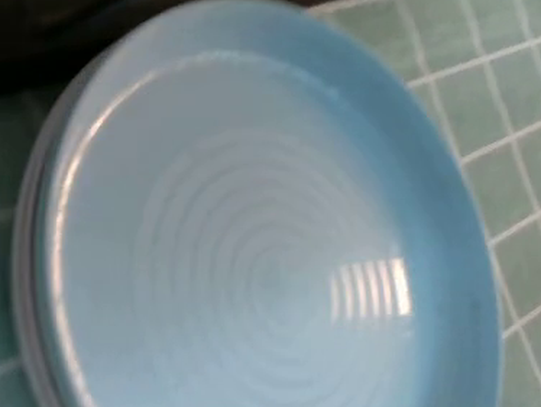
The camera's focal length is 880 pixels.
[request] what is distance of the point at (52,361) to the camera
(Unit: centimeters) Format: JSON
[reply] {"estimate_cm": 21.8}
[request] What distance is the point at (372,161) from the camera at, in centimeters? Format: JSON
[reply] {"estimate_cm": 34.0}
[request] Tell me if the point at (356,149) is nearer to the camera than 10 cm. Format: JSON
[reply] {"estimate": false}
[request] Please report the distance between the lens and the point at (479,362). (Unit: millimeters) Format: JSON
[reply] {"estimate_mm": 336}
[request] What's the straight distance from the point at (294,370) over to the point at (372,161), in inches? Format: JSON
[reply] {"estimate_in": 3.5}
